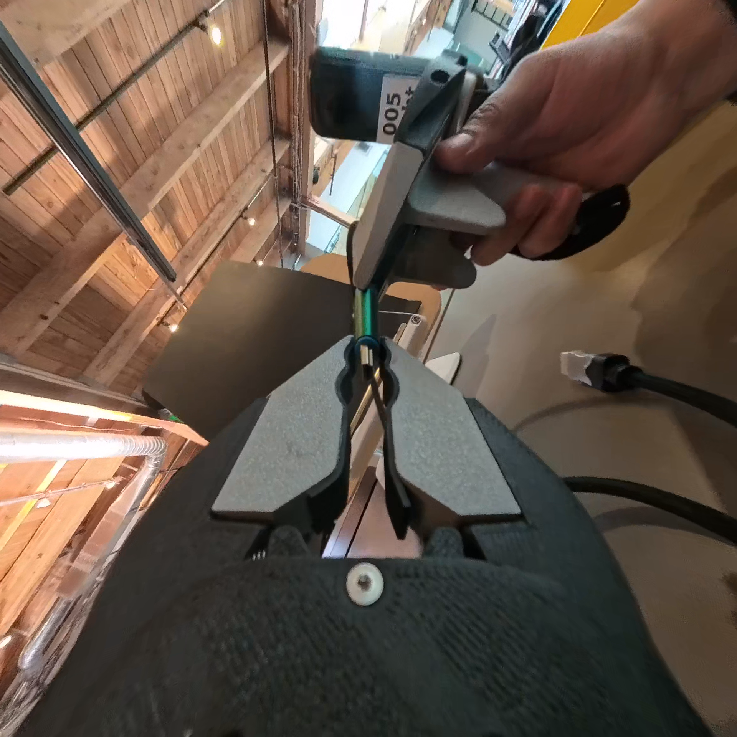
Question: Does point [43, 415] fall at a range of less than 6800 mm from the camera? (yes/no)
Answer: Yes

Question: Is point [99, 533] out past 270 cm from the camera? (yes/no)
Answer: Yes

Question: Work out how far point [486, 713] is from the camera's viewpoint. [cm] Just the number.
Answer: 3.8

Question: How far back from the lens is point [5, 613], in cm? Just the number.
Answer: 382.8

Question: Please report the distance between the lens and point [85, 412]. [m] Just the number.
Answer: 2.406

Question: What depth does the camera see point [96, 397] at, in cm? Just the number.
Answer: 321.2

